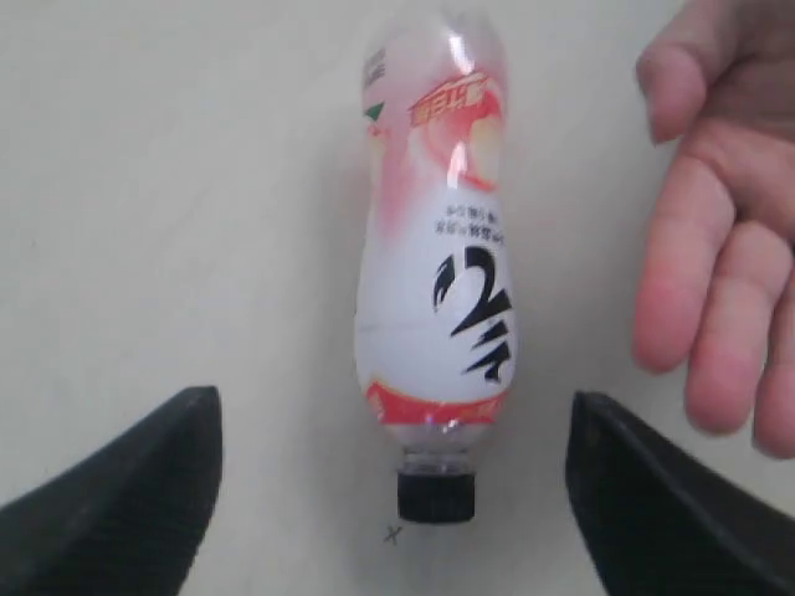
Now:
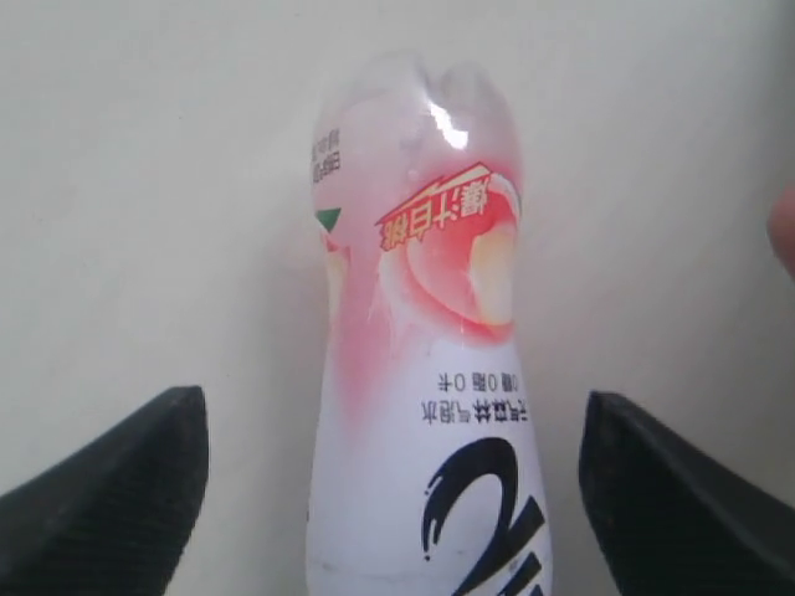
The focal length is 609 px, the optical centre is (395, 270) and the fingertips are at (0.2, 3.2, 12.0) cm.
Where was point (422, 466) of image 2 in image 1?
[434, 258]
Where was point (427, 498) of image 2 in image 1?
[437, 277]
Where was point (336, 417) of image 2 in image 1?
[377, 238]
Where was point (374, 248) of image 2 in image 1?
[406, 126]
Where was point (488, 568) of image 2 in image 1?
[474, 319]
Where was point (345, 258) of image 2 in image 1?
[386, 137]
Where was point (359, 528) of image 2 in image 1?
[392, 298]
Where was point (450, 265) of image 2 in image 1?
[456, 137]
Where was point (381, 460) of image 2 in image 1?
[407, 256]
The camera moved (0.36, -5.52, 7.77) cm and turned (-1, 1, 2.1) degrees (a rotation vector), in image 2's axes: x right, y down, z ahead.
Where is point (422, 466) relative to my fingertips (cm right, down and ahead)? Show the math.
Match in image 1: (434, 258)
Lens distortion: small
Corrected for the turn = (434, 258) rotated by (1, -1, -2.1) degrees = (423, 246)
Shift in y = 246 - 466 = -220 px
Pixels from centre = 246 - 270 = -24 px
Depth = (focal length · move down - pixels from centre · move ahead) / shift = (609 · (-5.52) - (-24) · 7.77) / (-220) = (-3361.68 - (-186.48)) / (-220) = -3175.2 / (-220) = 14.4 cm
Right of the camera = (x - centre x) · depth / focal length = (422 - 395) · 14.4 / 609 = 0.6 cm
Down from the camera = (y - centre y) · depth / focal length = (466 - 270) · 14.4 / 609 = 4.6 cm
From the fingertips = (right, down, depth) - fingertips = (0.6, 4.6, 14.4) - (0.2, 3.2, 12.0) = (0.4, 1.4, 2.4) cm
Between the fingers? no
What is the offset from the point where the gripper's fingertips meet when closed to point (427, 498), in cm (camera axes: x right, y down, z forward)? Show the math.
Match in image 1: (437, 277)
Lens distortion: small
Corrected for the turn = (437, 277) rotated by (1, -1, -2.1) degrees = (426, 265)
Shift in y = 265 - 498 = -233 px
Pixels from centre = 265 - 270 = -5 px
Depth = (focal length · move down - pixels from centre · move ahead) / shift = (609 · (-5.52) - (-5) · 7.77) / (-233) = (-3361.68 - (-38.85)) / (-233) = -3322.83 / (-233) = 14.3 cm
Right of the camera = (x - centre x) · depth / focal length = (427 - 395) · 14.3 / 609 = 0.8 cm
Down from the camera = (y - centre y) · depth / focal length = (498 - 270) · 14.3 / 609 = 5.4 cm
From the fingertips = (right, down, depth) - fingertips = (0.8, 5.4, 14.3) - (0.2, 3.2, 12.0) = (0.6, 2.2, 2.3) cm
Between the fingers? no
